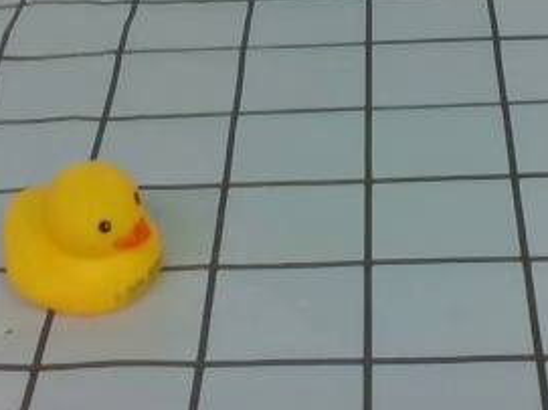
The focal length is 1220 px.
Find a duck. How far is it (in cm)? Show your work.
Pixel: (83, 245)
Edges: (9, 280), (146, 211)
Span in pixels = sqrt((146 - 9)**2 + (280 - 211)**2) = 153 px
Actual span ~ 4.3 cm
Distance from the camera = focal length * actual span / span in pixels = 1220 * 4.3 / 153 = 34.3 cm
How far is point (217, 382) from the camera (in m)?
0.323
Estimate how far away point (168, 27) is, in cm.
44.7
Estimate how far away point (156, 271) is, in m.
0.349
